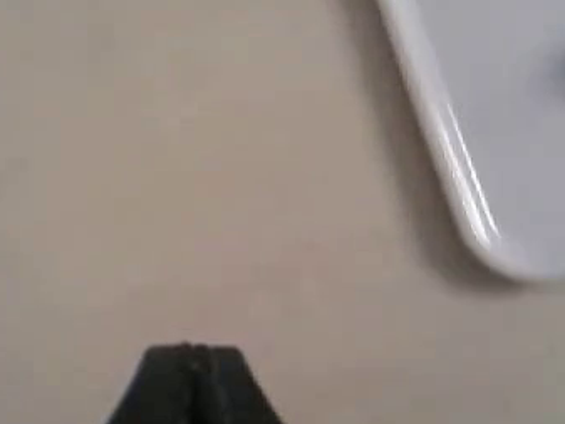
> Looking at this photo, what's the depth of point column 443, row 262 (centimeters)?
approx. 36.7 centimeters
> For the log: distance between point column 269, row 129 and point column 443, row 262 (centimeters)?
approx. 9.5 centimeters
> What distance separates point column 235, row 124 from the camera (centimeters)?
approx. 37.1 centimeters
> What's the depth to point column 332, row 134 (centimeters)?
approx. 37.4 centimeters
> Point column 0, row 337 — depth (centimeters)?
approx. 34.0 centimeters
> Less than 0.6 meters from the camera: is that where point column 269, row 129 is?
yep
